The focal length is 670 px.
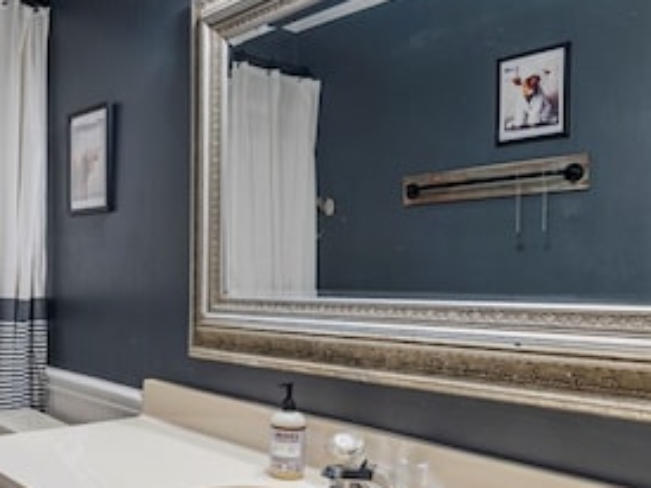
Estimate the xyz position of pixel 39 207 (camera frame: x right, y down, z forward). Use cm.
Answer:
(-102, -13, 223)

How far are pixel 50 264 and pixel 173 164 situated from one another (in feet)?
2.53

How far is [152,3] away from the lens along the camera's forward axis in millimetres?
1900

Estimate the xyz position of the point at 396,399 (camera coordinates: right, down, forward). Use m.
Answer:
(0.12, 0.30, 1.35)

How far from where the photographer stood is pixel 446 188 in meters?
1.33

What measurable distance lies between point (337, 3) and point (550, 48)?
1.54 ft

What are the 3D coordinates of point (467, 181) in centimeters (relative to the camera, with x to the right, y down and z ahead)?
(23, -11, 130)

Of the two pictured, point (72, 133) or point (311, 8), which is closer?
point (311, 8)

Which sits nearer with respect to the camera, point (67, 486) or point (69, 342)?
point (67, 486)

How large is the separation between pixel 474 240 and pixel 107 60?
1.35 metres

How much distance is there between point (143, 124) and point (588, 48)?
3.92 ft

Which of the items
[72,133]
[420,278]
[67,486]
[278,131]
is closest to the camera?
[67,486]

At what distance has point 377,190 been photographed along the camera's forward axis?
1.43 m

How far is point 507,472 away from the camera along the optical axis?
1.15 m

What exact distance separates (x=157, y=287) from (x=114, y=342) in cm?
28

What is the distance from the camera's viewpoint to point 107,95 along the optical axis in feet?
6.75

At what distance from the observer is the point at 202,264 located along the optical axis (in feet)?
5.59

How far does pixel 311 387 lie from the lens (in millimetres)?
1479

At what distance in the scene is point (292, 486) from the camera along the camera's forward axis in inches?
49.6

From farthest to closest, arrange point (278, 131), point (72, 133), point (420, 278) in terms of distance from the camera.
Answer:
point (72, 133) → point (278, 131) → point (420, 278)

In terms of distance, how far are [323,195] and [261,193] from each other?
0.58ft

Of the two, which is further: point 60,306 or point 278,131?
point 60,306

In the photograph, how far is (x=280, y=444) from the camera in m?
1.31
